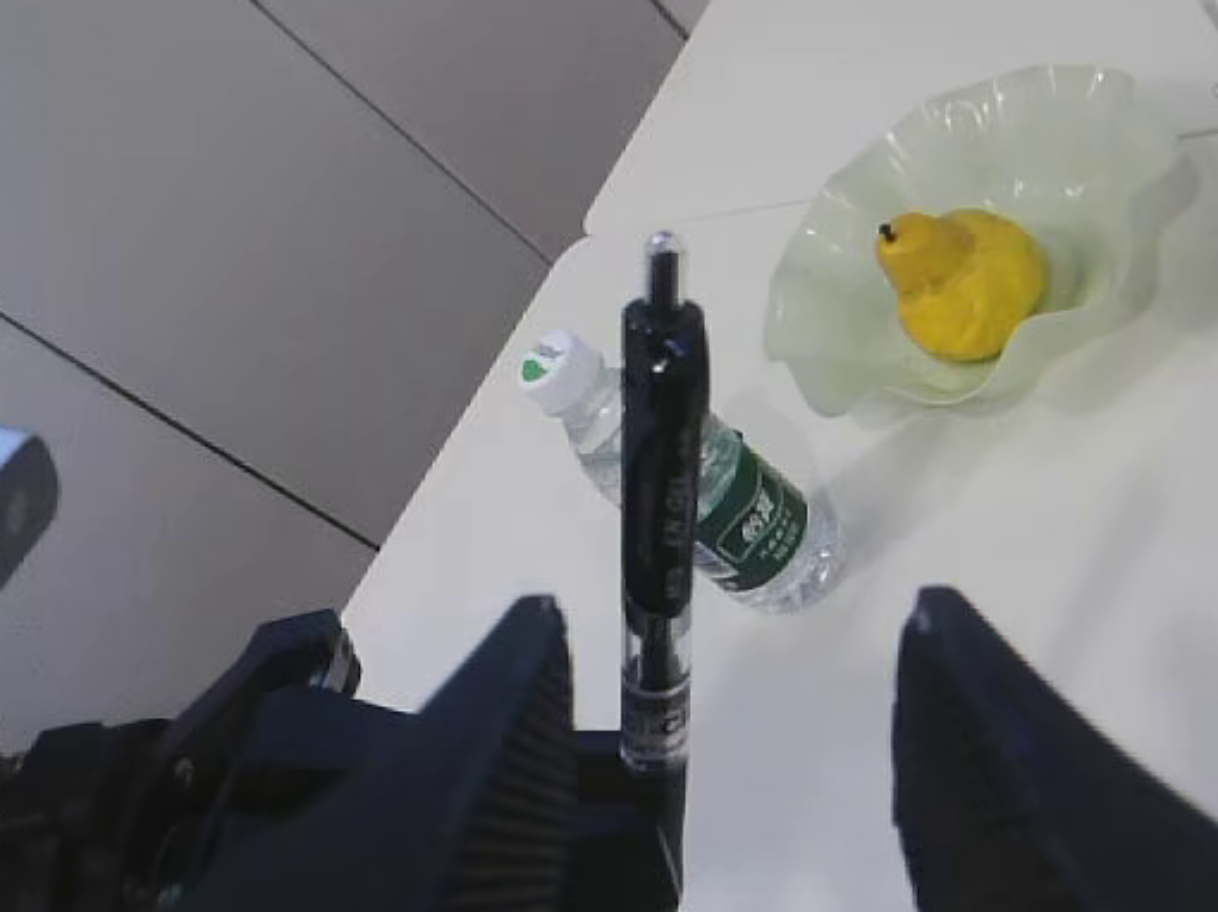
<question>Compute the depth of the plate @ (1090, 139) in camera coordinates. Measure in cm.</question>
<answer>58.9 centimetres</answer>
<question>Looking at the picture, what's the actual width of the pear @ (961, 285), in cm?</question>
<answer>7.2 centimetres</answer>
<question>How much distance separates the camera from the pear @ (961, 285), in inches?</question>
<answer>21.4 inches</answer>
